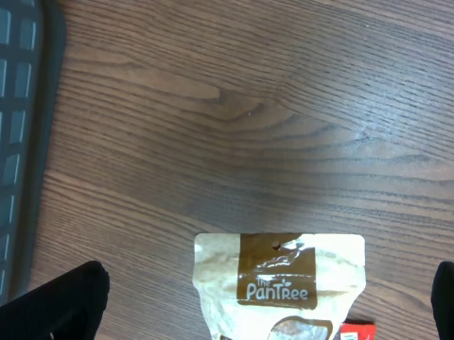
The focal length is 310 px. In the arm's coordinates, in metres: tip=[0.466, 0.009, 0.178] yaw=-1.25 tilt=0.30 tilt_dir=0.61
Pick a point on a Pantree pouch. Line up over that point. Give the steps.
Pantree pouch: at (279, 281)
Going straight down, the gripper lands at: (282, 175)
Error right in the picture ~ -0.001 m
Error up in the picture ~ -0.094 m
Picture right, in the arm's axes = (cos(yaw), sin(yaw)) = (cos(-1.25), sin(-1.25)) = (0.315, -0.949)
Picture up, in the arm's axes = (-sin(yaw), cos(yaw)) = (0.949, 0.315)
Move = error right * picture right + error up * picture up = -0.001 * (0.315, -0.949) + (-0.094) * (0.949, 0.315) = (-0.090, -0.029) m
New position = tip + move = (0.466, 0.009) + (-0.090, -0.029) = (0.376, -0.020) m
Distance to move = sqrt((-0.090)**2 + (-0.029)**2) = 0.095 m
Lined up before the move (within 0.02 m)? 0.095 >= 0.02, so no
